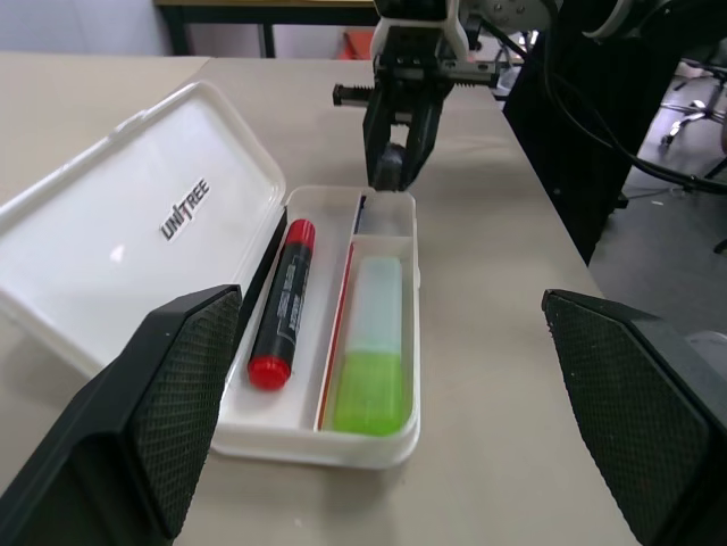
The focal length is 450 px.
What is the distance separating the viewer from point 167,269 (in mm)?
184

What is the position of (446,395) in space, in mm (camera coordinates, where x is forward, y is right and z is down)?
(195, 37, 53)

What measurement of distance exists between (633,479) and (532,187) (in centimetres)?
31.1

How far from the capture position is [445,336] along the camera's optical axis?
0.731 feet

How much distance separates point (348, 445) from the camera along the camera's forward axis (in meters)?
0.160

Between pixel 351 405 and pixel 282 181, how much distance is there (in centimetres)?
17.0

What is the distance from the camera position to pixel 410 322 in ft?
0.711

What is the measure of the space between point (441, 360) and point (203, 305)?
5.80 inches

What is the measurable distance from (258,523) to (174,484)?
0.338ft

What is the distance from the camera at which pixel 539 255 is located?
0.280 m

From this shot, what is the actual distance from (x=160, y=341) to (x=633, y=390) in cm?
7.4

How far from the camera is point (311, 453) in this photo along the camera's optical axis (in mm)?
163

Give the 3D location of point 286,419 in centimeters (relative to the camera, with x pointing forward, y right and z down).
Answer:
(18.4, -3.1, 5.9)

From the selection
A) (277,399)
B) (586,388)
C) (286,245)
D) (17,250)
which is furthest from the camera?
(286,245)

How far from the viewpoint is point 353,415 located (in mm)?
166

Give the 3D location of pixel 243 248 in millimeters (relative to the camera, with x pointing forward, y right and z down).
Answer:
(235, -63, -14)

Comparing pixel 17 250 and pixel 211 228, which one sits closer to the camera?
pixel 17 250

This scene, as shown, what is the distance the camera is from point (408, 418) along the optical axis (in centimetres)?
16.8

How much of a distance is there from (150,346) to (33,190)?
4.26 inches

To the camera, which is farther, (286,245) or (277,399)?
(286,245)

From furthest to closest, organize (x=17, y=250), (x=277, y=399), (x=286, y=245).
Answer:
(x=286, y=245) > (x=277, y=399) > (x=17, y=250)

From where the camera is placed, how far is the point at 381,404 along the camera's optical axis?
0.168 meters

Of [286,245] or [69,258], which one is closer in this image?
[69,258]
